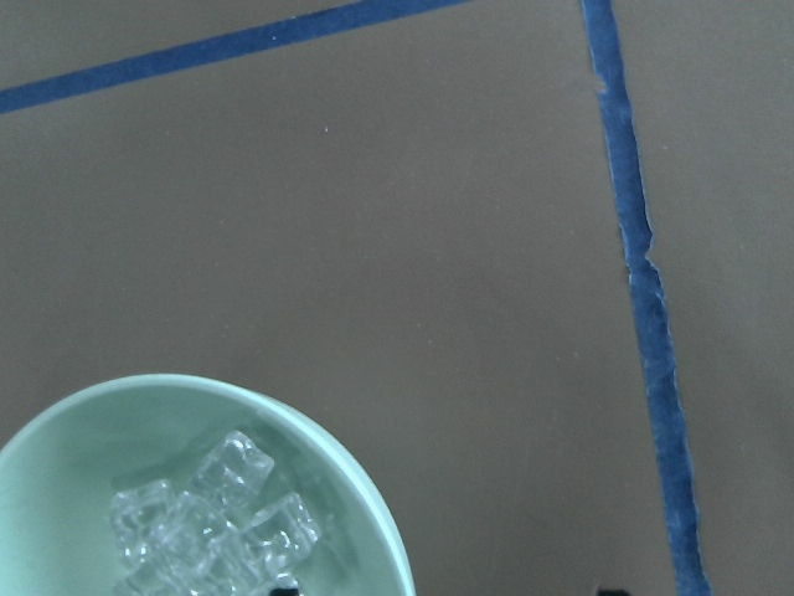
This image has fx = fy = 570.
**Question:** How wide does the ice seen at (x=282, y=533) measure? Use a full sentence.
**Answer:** The physical width of the ice seen at (x=282, y=533) comes out to 2.4 centimetres.

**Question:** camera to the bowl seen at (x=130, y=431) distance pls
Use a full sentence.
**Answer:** The z-distance from the camera to the bowl seen at (x=130, y=431) is 18.7 centimetres.

